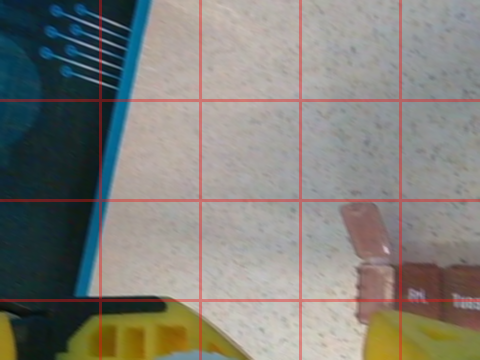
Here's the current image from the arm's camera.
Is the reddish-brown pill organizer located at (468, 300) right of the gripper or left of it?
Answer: right
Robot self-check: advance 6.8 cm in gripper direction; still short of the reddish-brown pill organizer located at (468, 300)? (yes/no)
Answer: yes
